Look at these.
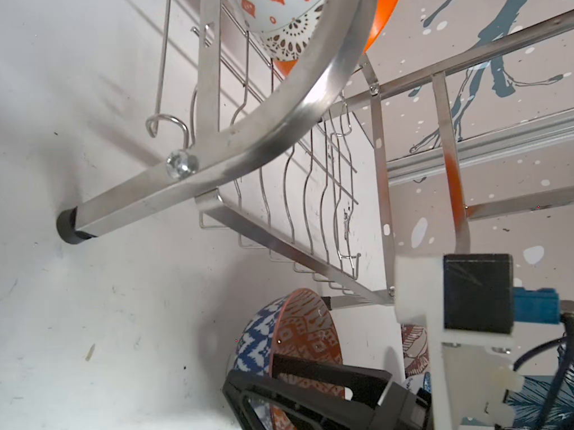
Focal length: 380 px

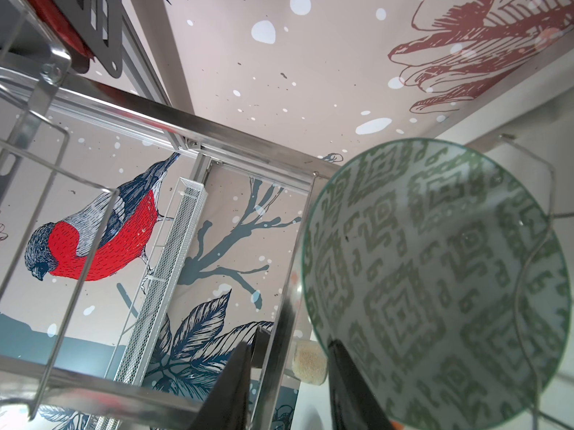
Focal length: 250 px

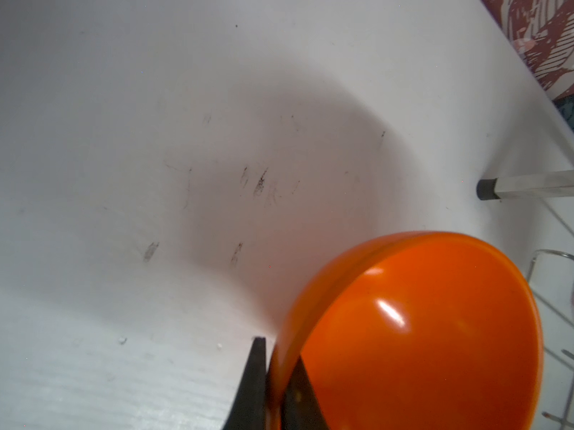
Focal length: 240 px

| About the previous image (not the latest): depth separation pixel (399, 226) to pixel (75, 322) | 15.3 in. |
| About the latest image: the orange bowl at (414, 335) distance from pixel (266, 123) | 5.2 in. |
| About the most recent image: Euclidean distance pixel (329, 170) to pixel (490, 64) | 7.3 in. |
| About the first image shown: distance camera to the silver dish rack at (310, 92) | 4.6 in. |
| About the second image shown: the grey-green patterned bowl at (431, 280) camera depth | 5.8 in. |
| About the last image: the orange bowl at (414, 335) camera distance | 5.3 in. |
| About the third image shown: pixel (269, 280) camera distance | 5.2 in. |
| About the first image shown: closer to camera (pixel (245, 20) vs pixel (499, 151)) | Pixel (245, 20). |
